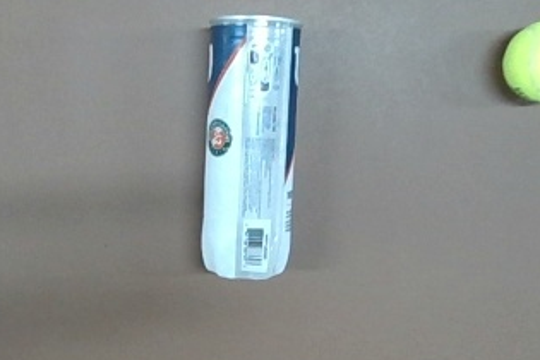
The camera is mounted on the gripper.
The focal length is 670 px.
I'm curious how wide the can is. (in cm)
7.1
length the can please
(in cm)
21.0
